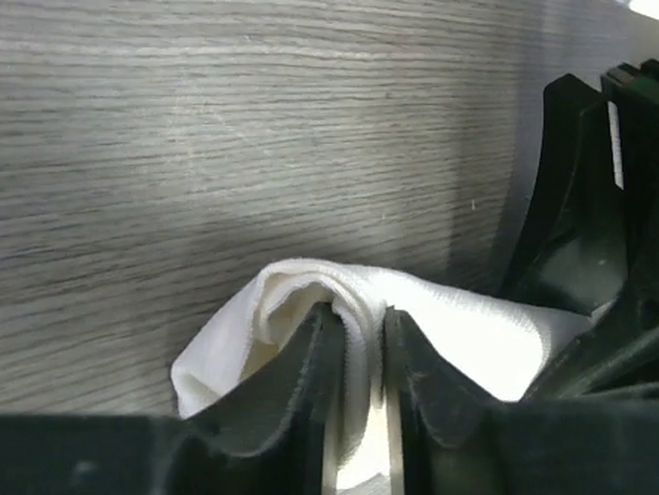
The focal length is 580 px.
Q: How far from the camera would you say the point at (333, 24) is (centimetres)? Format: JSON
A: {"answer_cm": 14.9}
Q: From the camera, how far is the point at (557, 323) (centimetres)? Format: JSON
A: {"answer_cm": 19.8}
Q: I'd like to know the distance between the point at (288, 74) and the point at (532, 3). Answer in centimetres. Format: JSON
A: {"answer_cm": 10.5}
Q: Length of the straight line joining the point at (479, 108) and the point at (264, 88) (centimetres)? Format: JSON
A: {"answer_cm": 8.5}
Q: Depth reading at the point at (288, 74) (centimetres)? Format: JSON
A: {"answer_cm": 14.5}
